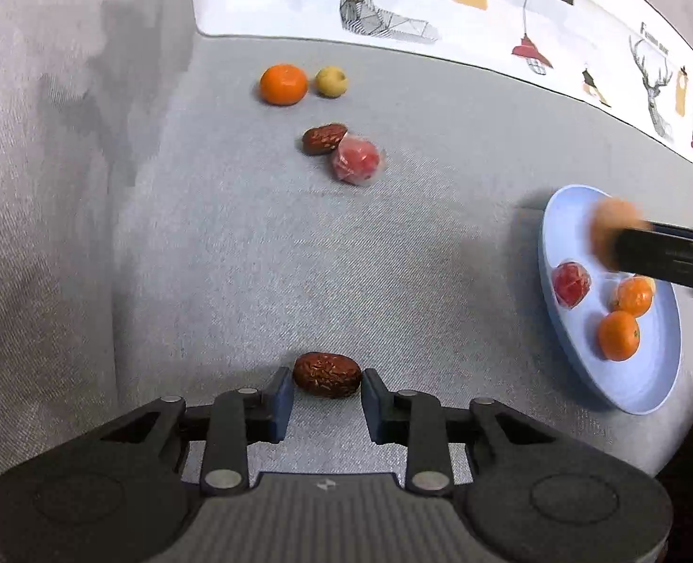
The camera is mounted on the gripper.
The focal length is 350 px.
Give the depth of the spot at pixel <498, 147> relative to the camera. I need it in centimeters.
about 28.4 centimeters
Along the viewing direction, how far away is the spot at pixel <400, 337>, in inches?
about 7.7 inches
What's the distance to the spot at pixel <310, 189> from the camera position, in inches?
about 8.8 inches
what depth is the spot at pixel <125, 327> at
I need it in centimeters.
about 16.2 centimeters
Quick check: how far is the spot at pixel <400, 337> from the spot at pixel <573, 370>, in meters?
about 0.137 meters
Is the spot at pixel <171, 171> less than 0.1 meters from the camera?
nope
